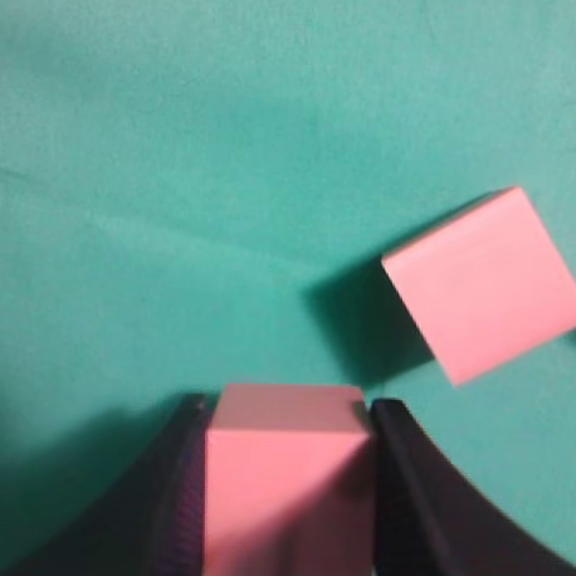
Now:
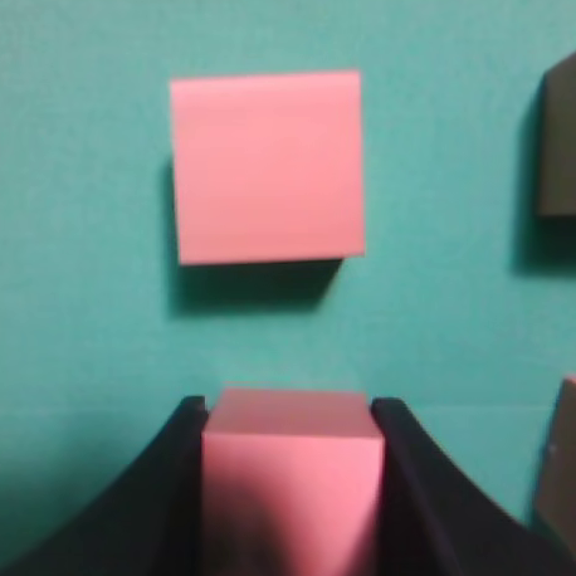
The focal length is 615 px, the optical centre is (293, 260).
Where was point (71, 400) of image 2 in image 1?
out of view
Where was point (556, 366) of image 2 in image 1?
out of view
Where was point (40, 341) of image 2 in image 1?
out of view
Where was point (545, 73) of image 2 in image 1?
out of view
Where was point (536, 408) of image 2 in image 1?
out of view
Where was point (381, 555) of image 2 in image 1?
on the gripper
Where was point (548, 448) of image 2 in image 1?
out of view
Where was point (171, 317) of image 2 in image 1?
out of view
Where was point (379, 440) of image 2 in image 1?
on the gripper
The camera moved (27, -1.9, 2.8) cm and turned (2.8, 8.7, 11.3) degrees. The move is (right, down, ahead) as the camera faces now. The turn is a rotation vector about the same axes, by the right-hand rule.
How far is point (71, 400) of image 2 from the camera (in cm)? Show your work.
Match in image 1: out of view, so can't triangulate
Estimated depth ≈ 13.2 cm
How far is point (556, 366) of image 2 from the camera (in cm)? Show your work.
Match in image 1: out of view, so can't triangulate
Estimated depth ≈ 12.9 cm
